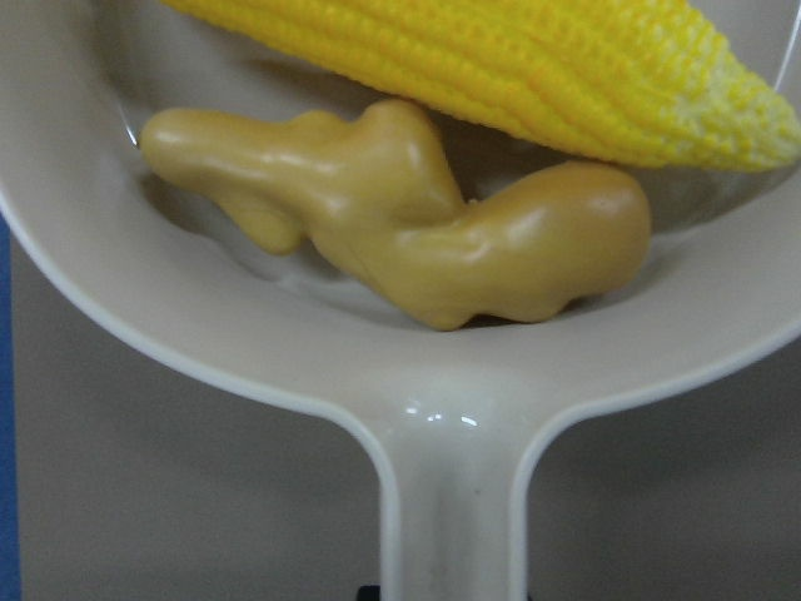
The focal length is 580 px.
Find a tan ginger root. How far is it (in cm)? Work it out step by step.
Position in the image: (366, 187)
Endpoints: (145, 127), (629, 281)
Span in the image = √((629 - 145)² + (281 - 127)²) = 508 px
Real span ≈ 12.7 cm
Depth = focal length · real span / span in the image = 580 · 12.7 / 508 = 14.5 cm
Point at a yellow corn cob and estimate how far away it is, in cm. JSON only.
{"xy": [630, 82], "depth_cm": 13.1}
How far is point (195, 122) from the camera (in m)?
0.143
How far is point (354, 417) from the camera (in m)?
0.122
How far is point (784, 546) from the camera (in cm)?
19.5
